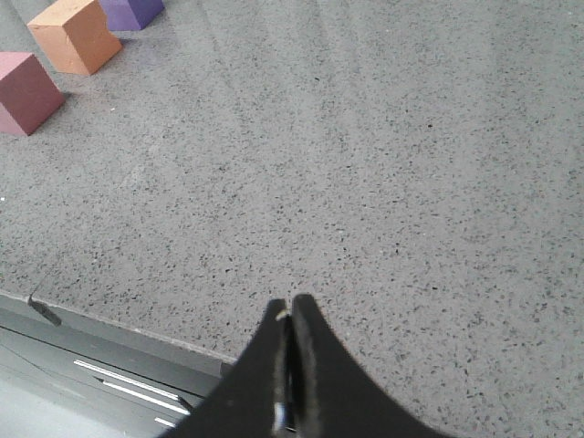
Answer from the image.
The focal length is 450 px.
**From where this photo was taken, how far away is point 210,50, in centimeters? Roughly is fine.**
roughly 51 centimeters

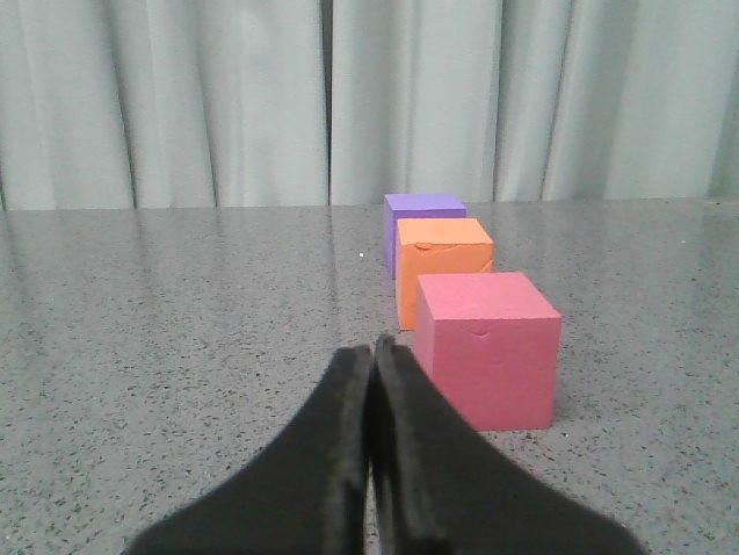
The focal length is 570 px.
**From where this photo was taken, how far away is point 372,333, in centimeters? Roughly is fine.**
roughly 38 centimeters

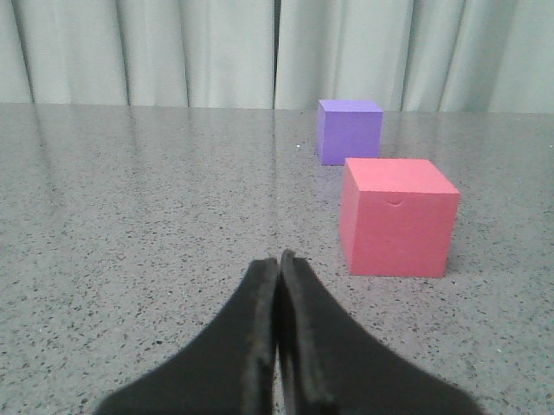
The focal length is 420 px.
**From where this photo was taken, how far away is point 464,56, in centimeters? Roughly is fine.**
roughly 68 centimeters

